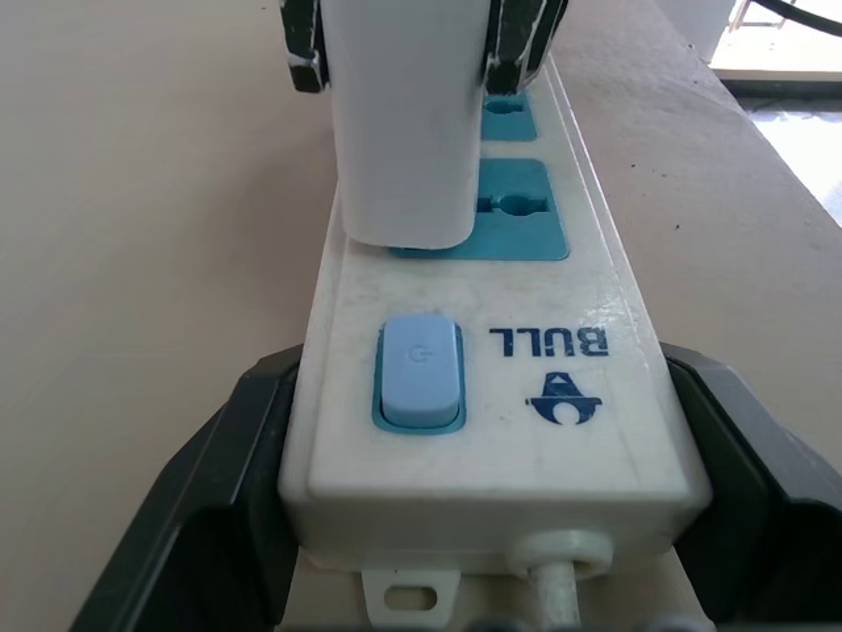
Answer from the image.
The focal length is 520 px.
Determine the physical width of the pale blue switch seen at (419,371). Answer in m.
About 0.011 m
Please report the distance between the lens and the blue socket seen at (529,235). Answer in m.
About 0.097 m
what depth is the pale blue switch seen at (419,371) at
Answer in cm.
About 7.4 cm
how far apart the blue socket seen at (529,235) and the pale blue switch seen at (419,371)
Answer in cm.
About 3.8 cm
